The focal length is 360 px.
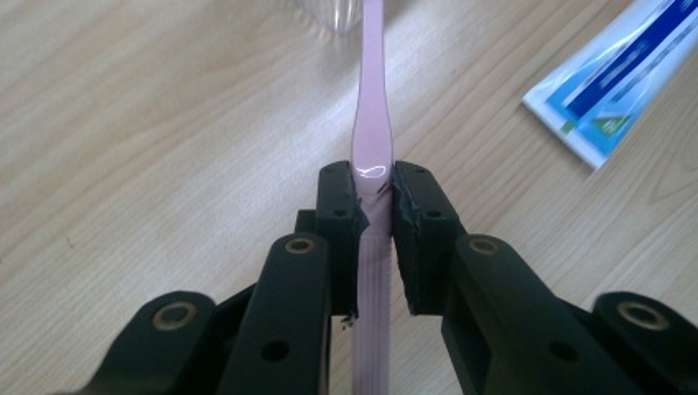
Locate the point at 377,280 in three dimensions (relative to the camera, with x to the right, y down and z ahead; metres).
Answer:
(0.008, 0.023, 0.101)

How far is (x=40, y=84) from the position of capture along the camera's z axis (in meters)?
0.20

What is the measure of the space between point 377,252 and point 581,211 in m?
0.17

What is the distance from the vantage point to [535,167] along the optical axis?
21.0 cm

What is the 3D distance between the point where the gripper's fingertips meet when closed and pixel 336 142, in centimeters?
10.1

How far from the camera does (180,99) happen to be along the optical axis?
20.3 centimetres

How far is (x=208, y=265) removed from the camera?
0.641ft

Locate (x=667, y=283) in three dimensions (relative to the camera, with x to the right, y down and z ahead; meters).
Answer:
(0.186, 0.050, 0.207)

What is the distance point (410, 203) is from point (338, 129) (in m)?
0.13

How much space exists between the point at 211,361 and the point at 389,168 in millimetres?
70

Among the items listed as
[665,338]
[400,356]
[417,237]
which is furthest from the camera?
[400,356]

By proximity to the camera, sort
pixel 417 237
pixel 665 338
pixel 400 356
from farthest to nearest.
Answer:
pixel 400 356 > pixel 417 237 > pixel 665 338

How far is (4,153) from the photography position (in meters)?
0.20

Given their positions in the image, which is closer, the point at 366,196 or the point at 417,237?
the point at 417,237

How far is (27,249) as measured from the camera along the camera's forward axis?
0.629ft

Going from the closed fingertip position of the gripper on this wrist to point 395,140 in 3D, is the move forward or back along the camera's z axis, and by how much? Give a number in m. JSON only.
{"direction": "forward", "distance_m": 0.096}

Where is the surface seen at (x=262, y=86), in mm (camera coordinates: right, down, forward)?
(-50, -64, 206)

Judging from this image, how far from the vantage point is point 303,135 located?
0.20 meters

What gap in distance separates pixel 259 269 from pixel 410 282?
0.13 metres

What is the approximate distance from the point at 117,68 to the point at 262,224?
12.3cm

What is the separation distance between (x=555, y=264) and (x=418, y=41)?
15.3 cm

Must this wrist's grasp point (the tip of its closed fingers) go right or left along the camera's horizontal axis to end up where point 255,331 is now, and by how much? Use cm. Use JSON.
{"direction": "left", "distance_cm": 2.4}

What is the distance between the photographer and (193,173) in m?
0.20

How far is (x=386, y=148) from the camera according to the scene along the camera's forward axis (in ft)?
0.37

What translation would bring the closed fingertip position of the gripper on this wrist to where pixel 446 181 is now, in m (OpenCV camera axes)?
(0.047, -0.011, 0.095)
